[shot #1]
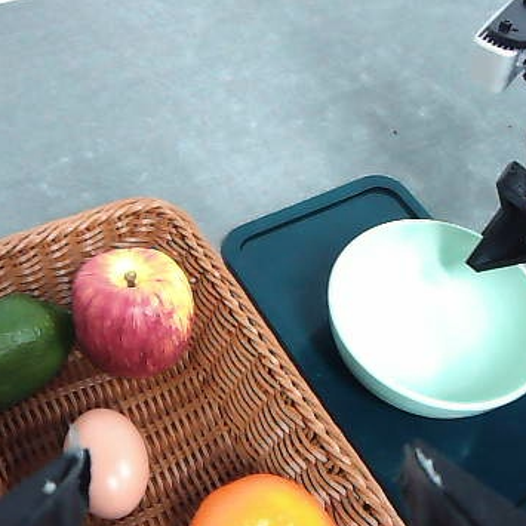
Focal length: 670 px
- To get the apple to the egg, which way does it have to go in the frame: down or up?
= down
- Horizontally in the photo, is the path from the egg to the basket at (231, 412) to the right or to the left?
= right
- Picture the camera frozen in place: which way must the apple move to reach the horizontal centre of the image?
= right
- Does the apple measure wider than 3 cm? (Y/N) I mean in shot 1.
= Y.
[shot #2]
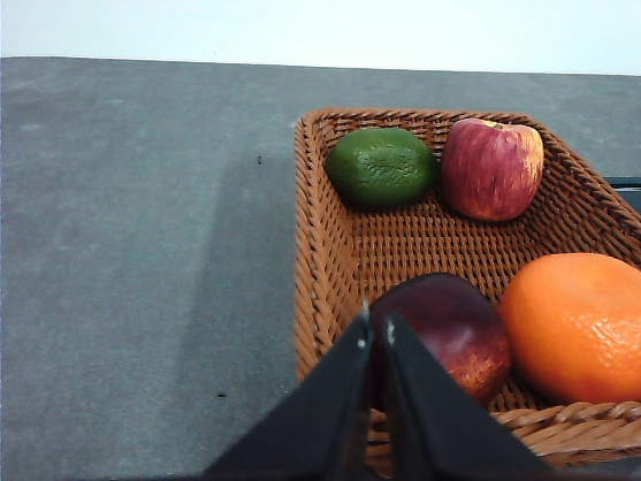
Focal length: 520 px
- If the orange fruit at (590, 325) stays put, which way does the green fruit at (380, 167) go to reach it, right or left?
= right
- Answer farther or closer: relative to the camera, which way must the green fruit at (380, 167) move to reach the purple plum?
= closer
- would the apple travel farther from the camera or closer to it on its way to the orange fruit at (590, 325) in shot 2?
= closer
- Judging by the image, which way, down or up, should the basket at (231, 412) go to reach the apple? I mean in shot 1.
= up
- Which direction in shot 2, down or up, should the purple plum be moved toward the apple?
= up
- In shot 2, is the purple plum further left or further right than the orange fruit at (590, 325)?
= left
